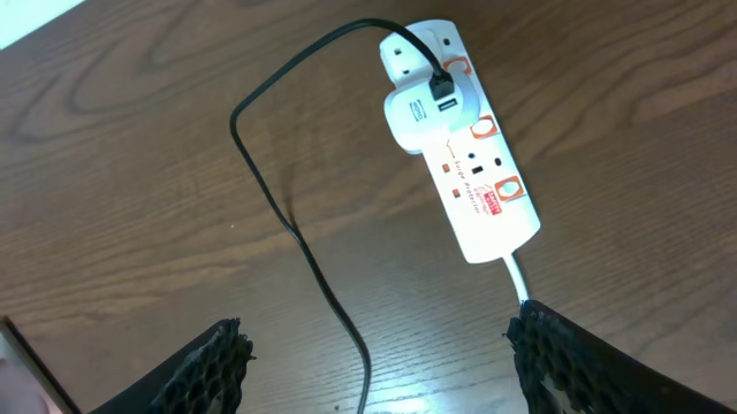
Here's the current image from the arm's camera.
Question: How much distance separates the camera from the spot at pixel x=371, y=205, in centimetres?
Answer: 34.3

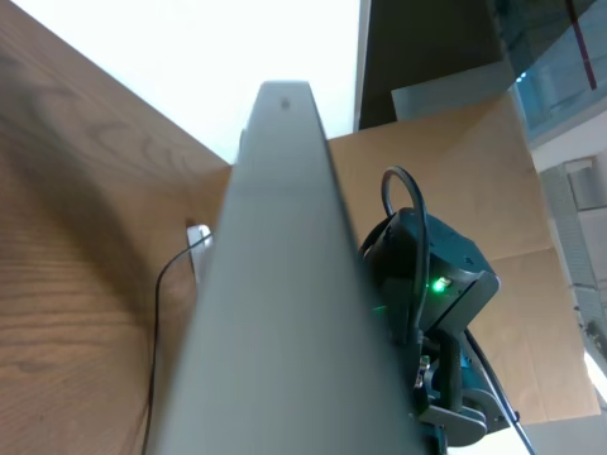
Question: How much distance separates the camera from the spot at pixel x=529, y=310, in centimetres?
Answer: 104.3

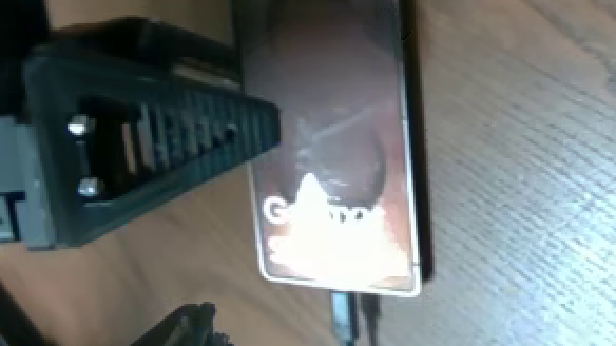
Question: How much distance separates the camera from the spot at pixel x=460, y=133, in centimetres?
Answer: 25.6

